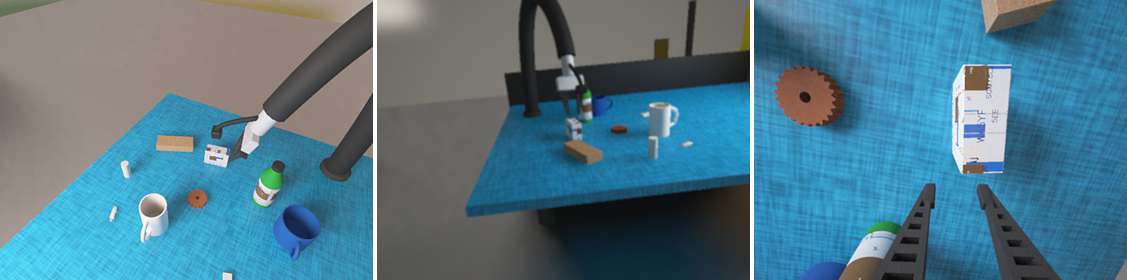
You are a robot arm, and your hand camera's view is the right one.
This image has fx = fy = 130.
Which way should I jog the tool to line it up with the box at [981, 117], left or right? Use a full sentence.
To bring the tool in line with the box at [981, 117], nudge it right.
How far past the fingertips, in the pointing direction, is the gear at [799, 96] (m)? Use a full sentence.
Along where the gripper points, the separation between its tips and the gear at [799, 96] is 0.065 m.
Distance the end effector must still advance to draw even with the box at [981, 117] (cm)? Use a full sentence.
Measured along the approach axis, the fingertips are short of the box at [981, 117] by 2.3 cm.
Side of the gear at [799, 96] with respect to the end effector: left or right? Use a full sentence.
To bring the tool in line with the gear at [799, 96], nudge it left.
